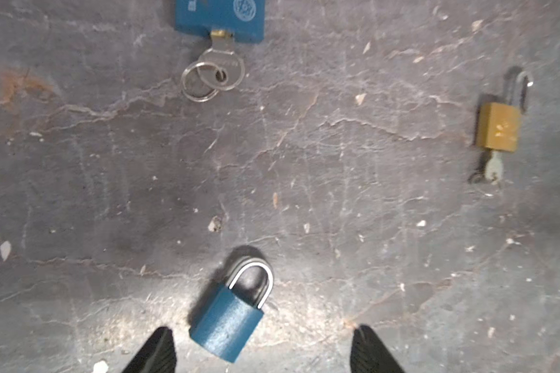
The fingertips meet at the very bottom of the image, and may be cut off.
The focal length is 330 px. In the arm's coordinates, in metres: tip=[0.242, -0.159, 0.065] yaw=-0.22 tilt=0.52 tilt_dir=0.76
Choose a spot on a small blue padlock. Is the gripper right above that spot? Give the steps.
Small blue padlock: at (226, 322)
Where the gripper would land: (218, 273)
Offset right in the image ≈ 0.001 m
Offset up in the image ≈ -0.017 m
Image right, in the arm's axes = (cos(yaw), sin(yaw)) = (cos(-0.22), sin(-0.22)) = (0.976, -0.218)
Image up, in the arm's axes = (-sin(yaw), cos(yaw)) = (0.218, 0.976)
Move = offset right × image right + offset up × image up = 0.001 × (0.976, -0.218) + (-0.017) × (0.218, 0.976) = (-0.003, -0.017) m
New position = tip + move = (0.242, -0.159) + (-0.003, -0.017) = (0.239, -0.176) m
Distance to move = √((-0.003)² + (-0.017)²) = 0.017 m
Lined up (within 0.02 m)? 0.017 < 0.02, so yes
